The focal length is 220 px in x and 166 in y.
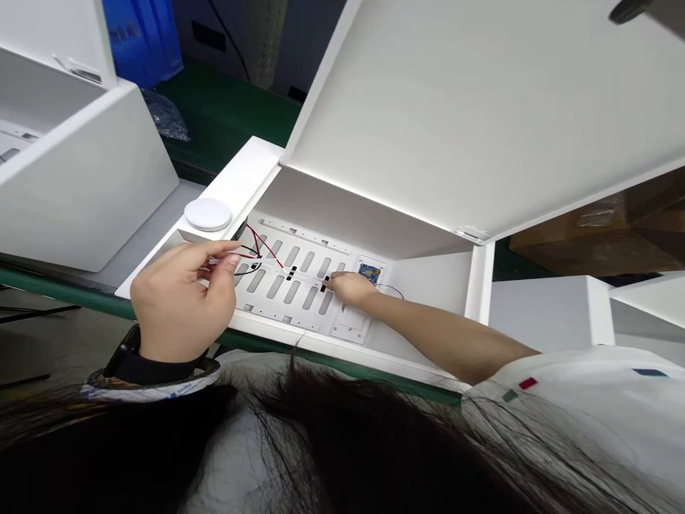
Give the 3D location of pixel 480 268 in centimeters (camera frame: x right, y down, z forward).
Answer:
(20.2, 2.2, 38.8)

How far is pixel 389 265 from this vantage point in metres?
0.616

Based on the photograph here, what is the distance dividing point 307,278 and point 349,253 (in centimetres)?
13.6

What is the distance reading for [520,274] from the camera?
2.761 ft

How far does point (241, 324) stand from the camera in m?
0.206

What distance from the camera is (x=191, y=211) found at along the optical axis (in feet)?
0.669

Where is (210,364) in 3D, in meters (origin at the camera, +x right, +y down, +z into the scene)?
(-0.124, 0.135, 0.193)

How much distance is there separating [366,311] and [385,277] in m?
0.223

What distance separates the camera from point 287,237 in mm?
520

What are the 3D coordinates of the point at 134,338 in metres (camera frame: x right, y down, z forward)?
(-0.158, 0.083, 0.145)

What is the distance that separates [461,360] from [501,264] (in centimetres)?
70.3

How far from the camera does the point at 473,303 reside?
0.362 m

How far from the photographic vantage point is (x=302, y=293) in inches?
19.75

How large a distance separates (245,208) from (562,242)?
2.888 ft

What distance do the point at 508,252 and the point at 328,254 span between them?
0.618 meters

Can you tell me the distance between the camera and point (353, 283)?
44.2 cm

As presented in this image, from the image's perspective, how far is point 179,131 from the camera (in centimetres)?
47.0
